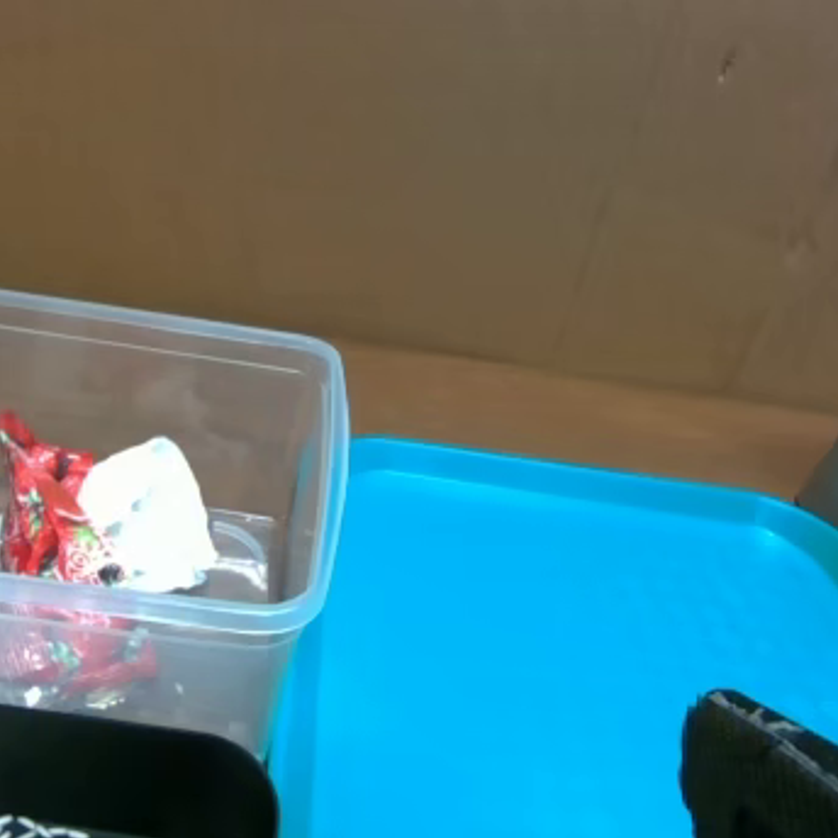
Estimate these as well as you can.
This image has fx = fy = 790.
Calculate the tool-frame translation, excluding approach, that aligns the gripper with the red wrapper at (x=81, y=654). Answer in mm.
62 mm left, then 76 mm down.
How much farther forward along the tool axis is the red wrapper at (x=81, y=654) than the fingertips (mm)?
99 mm.
